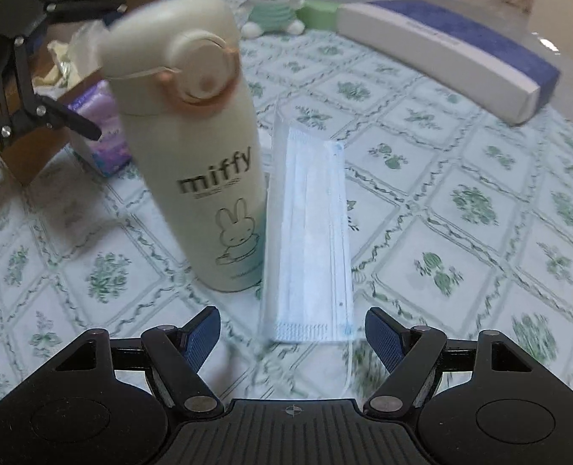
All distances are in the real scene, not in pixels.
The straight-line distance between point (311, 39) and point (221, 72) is eighteen inches.
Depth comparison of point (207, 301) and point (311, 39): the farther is point (311, 39).
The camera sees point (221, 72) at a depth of four inches.
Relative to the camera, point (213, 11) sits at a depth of four inches.
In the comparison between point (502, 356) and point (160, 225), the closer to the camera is point (502, 356).
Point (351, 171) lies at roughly eleven inches from the camera.
